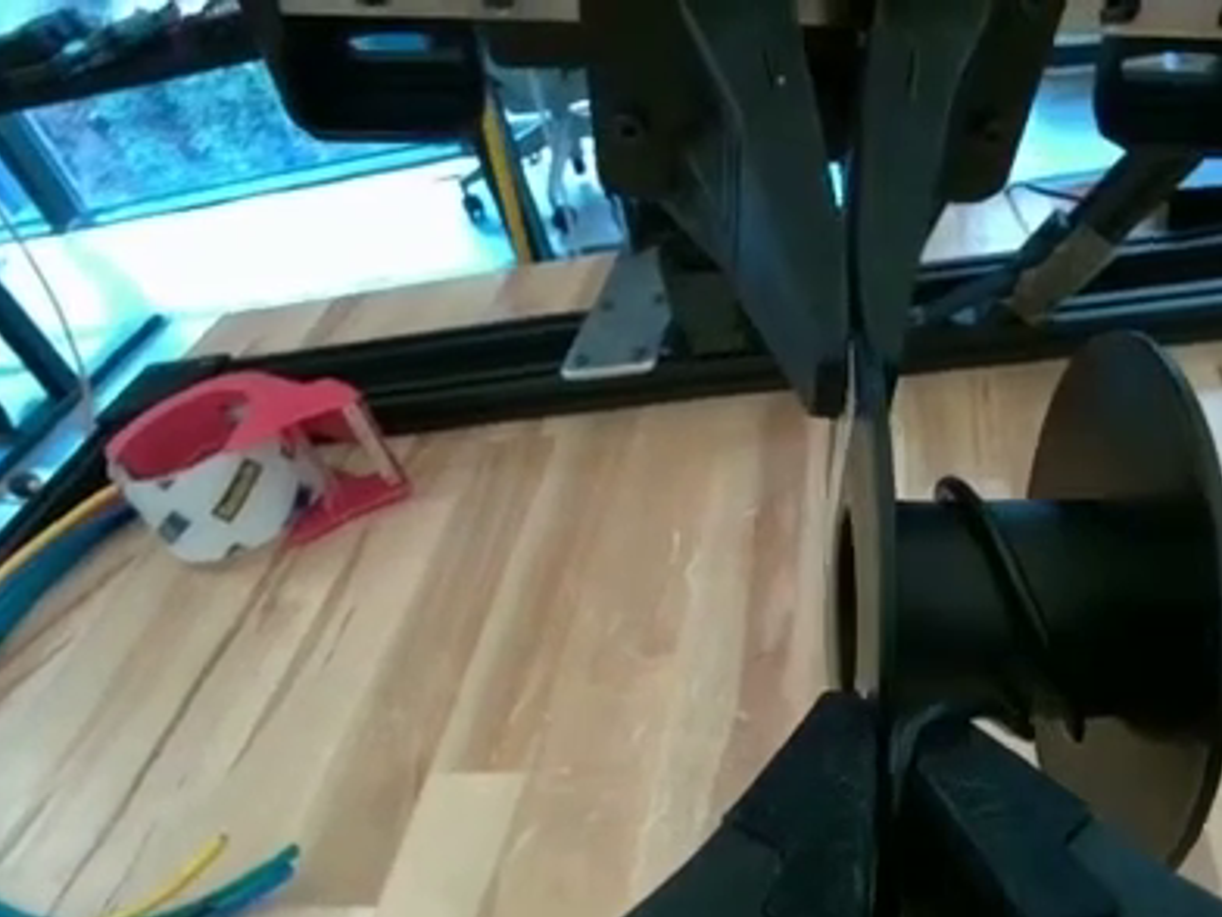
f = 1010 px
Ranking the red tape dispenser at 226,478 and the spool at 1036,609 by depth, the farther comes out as the red tape dispenser.
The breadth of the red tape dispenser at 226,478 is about 0.118 meters.
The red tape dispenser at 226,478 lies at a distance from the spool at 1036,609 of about 0.458 meters.
